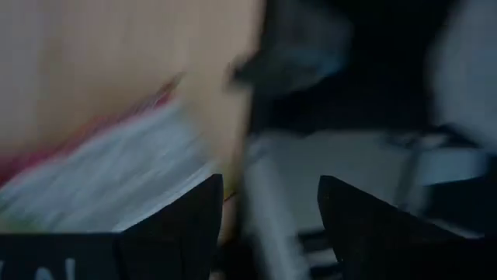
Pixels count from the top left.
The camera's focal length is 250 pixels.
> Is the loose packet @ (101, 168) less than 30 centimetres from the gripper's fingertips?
Yes
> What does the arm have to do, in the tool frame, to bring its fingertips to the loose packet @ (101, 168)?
Left by 12.7 centimetres, down by 3.0 centimetres and forward by 7.9 centimetres
